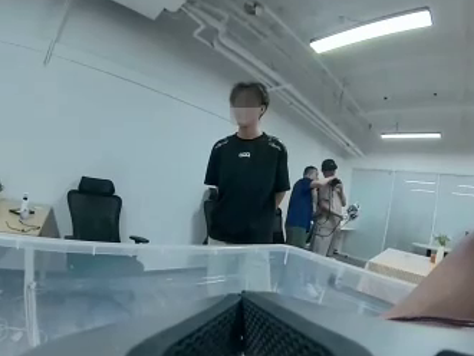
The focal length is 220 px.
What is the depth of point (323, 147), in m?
4.967
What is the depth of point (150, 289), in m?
0.345
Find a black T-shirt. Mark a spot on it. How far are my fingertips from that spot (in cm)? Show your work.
Where the fingertips would meet: at (256, 284), depth ≈ 11.0 cm
Black T-shirt: at (244, 184), depth ≈ 125.1 cm
Forward = object depth - fingertip depth = 125.1 - 11.0 = 114.1 cm
Right of the fingertips ≈ 1.1 cm
Down from the fingertips ≈ -5.5 cm
Total distance = √(forward² + right² + down²) = √(114.1² + 1.1² + (-5.5)²) = 114.2 cm
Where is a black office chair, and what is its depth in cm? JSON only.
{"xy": [91, 208], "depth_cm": 178.1}
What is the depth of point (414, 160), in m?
4.599
